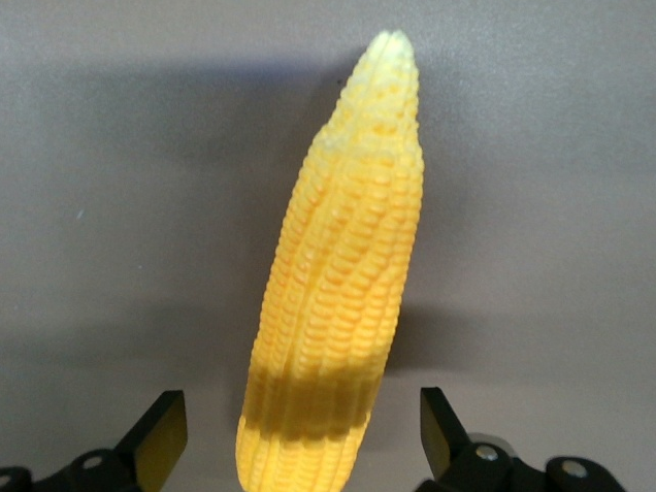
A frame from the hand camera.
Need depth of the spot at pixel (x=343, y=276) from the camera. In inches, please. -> 4.6 inches
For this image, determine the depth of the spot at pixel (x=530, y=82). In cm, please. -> 13.2 centimeters
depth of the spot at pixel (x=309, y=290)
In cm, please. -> 12.1 centimeters
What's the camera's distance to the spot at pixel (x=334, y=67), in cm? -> 13.5 centimeters
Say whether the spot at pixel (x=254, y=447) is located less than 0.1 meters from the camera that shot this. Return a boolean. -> False
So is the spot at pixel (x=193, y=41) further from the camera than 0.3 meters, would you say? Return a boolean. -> False
